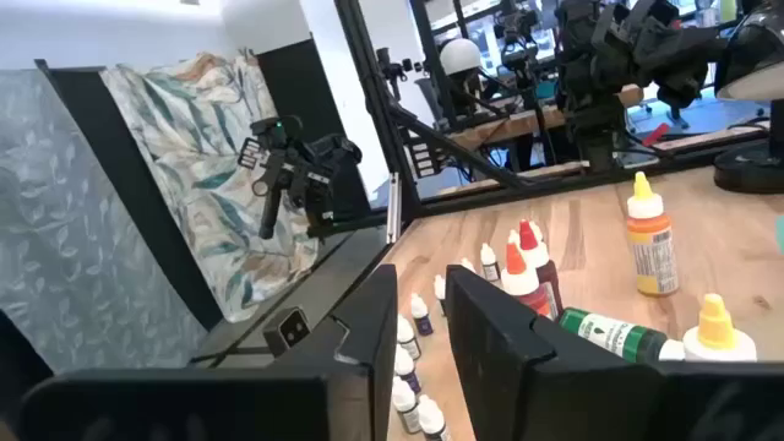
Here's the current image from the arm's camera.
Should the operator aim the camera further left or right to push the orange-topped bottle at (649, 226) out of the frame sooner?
left
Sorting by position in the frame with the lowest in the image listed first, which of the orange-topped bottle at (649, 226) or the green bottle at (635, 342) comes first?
the green bottle
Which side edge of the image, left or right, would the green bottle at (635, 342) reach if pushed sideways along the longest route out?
left
